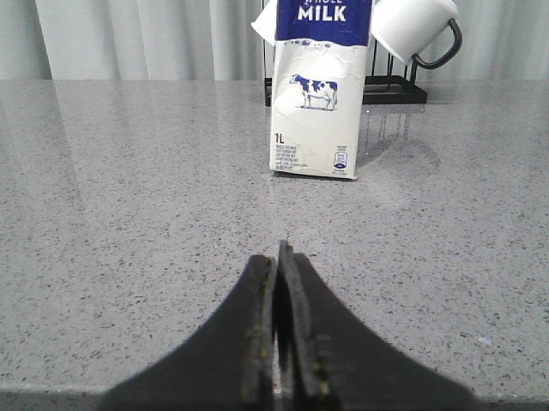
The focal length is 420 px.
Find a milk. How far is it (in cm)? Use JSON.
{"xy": [321, 43], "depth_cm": 31.9}
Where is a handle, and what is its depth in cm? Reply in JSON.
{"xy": [458, 38], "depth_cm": 52.5}
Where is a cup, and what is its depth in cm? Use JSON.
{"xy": [405, 25], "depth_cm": 52.2}
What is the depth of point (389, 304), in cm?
22.4
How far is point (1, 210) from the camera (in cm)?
32.5
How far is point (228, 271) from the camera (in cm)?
25.2
